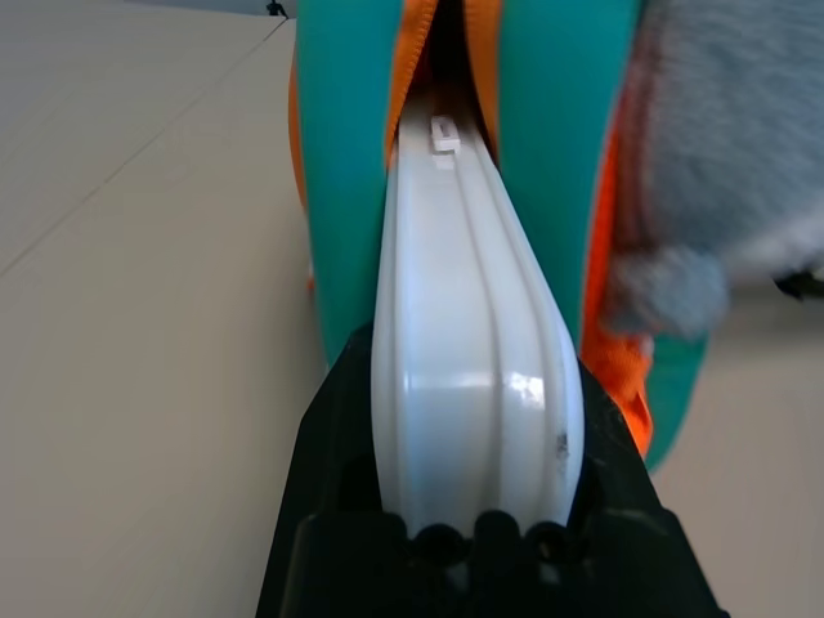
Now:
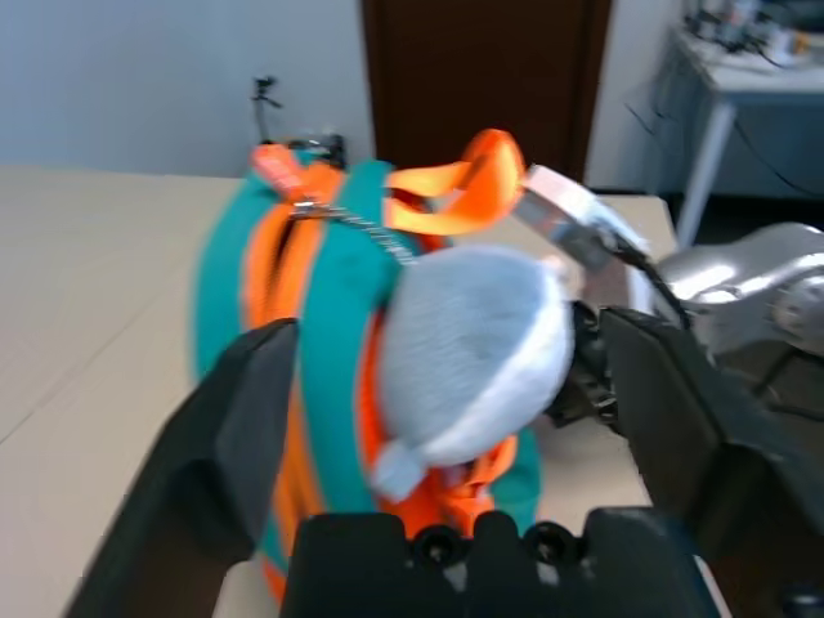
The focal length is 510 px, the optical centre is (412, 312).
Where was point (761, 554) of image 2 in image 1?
on the gripper
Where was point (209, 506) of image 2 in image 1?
on the gripper
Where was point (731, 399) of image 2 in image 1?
on the gripper
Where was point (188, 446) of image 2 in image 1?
on the gripper
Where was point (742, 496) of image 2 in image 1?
on the gripper
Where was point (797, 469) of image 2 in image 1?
on the gripper
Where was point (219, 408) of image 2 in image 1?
on the gripper
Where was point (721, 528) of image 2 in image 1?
on the gripper
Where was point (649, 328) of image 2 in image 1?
on the gripper
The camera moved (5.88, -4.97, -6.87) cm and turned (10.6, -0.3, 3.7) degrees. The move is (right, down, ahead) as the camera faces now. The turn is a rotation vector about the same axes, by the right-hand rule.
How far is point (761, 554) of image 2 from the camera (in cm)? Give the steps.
In image 1: it moves with the camera, so can't triangulate
Depth ≈ 6.9 cm
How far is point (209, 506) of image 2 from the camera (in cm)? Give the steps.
In image 1: it moves with the camera, so can't triangulate
Depth ≈ 8.3 cm
